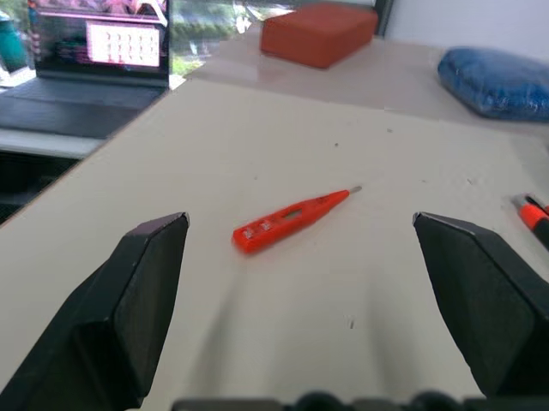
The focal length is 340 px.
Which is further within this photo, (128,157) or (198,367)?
(128,157)

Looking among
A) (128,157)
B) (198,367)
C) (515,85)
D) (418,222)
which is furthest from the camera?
(515,85)

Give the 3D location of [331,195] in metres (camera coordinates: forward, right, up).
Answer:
(0.241, 0.040, 0.008)

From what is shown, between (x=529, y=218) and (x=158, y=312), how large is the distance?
0.875 feet

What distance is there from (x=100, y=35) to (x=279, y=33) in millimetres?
536

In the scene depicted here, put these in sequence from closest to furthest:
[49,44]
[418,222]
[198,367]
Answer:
1. [418,222]
2. [198,367]
3. [49,44]

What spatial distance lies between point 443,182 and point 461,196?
19 millimetres

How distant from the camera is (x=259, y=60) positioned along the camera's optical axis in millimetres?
511

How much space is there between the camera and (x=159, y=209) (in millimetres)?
229

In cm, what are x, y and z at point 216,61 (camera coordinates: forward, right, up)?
(49.6, -8.5, 21.4)

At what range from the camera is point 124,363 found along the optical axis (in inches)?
2.45

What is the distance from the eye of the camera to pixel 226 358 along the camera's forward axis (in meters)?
0.154

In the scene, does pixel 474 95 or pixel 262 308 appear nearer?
pixel 262 308

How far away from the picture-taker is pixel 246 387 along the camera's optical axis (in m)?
0.144

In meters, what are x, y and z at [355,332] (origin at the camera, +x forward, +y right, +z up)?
(0.166, 0.040, -0.062)

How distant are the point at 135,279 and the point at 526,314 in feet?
0.238

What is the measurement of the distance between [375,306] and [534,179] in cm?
22.3

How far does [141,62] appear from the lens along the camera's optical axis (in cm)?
81.3

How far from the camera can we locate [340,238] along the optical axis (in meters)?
0.218

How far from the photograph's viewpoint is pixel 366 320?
0.559 ft

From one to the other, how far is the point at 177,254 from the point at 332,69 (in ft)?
1.552

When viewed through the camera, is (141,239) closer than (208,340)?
Yes

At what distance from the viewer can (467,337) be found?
0.076 metres
